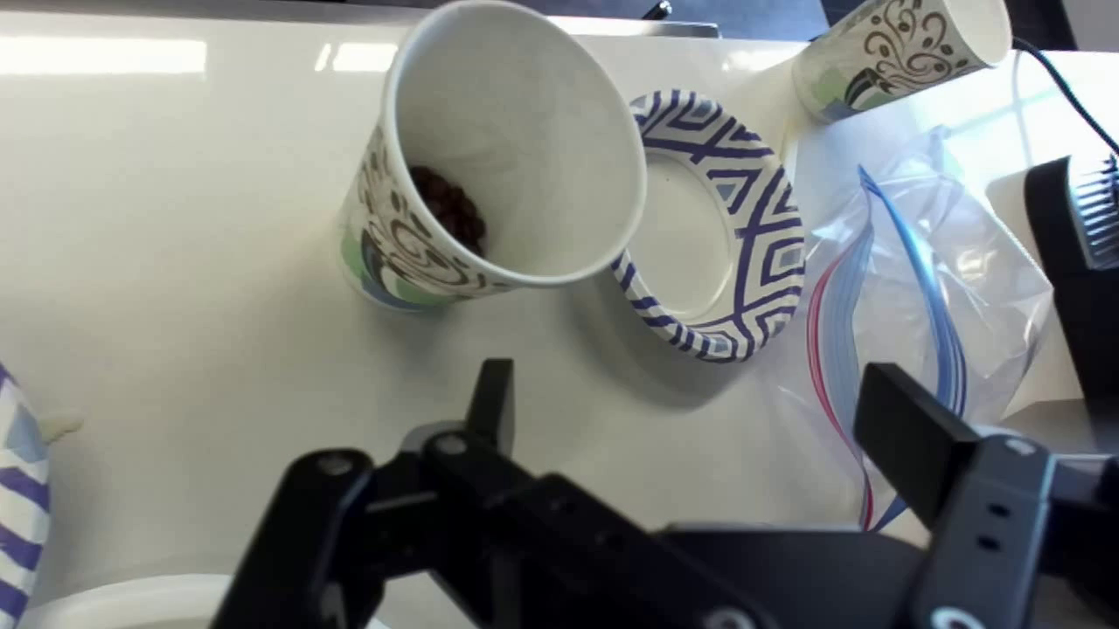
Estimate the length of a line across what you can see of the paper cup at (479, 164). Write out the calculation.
Real size ≈ 8.4 cm
Edge pixels: (374, 129), (638, 217)
Apparent size = √((638 − 374)² + (217 − 129)²) = 278 px
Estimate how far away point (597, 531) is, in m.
0.086
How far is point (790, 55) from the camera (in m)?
0.480
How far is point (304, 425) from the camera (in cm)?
24.8
